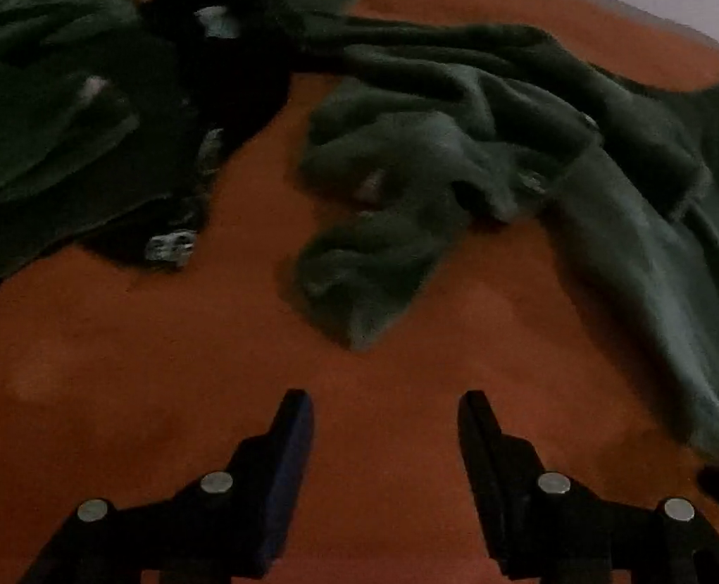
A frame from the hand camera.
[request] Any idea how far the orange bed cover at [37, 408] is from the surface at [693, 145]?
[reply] 63.3 cm
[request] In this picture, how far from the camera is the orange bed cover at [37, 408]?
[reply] 20.9 cm
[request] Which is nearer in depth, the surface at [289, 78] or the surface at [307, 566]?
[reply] the surface at [307, 566]
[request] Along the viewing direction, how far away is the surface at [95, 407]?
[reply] 21.3 cm
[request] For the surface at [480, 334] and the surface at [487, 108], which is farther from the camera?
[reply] the surface at [487, 108]
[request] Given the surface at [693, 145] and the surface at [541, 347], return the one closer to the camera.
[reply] the surface at [541, 347]
